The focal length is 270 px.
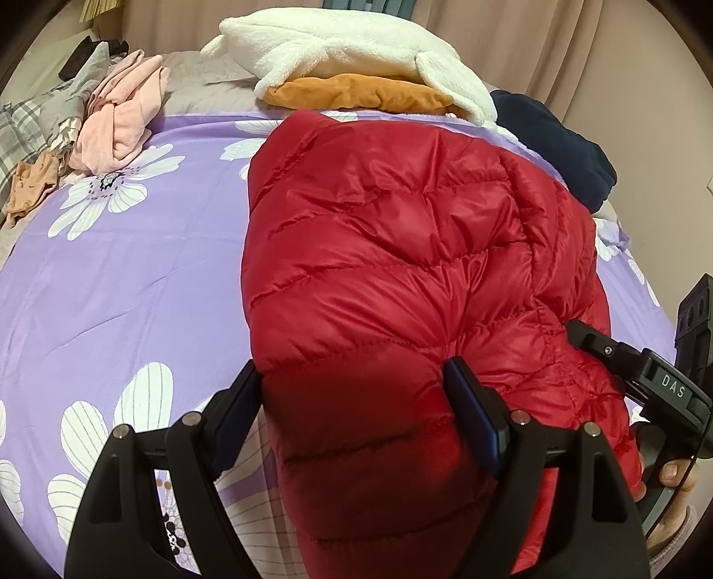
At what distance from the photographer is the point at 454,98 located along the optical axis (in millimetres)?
336

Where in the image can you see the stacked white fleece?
[356,45]

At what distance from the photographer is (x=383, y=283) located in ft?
0.326

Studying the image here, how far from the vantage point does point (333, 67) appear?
30.1 centimetres

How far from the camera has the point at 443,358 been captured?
10.6 centimetres

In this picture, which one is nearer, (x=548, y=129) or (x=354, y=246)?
(x=354, y=246)

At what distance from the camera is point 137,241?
0.693ft

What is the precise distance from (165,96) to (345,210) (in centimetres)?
53.9

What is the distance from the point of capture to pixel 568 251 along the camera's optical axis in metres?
0.117

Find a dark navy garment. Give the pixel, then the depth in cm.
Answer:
(556, 142), 34.8 cm

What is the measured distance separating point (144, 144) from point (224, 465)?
510 millimetres

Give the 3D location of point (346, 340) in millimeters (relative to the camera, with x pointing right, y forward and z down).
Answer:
(-4, 92, 16)

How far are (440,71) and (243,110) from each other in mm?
333

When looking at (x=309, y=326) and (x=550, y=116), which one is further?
(x=550, y=116)

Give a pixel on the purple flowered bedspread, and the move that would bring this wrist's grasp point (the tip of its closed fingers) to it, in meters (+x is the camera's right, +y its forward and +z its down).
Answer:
(134,276), offset (-0.204, 0.059, -0.050)

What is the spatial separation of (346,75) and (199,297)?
363 millimetres

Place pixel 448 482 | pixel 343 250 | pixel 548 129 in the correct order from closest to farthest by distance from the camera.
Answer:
1. pixel 448 482
2. pixel 343 250
3. pixel 548 129

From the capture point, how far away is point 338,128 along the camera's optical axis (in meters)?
0.116

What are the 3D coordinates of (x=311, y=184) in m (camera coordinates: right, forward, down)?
(-0.019, 0.110, -0.047)

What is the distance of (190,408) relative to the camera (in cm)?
14.4
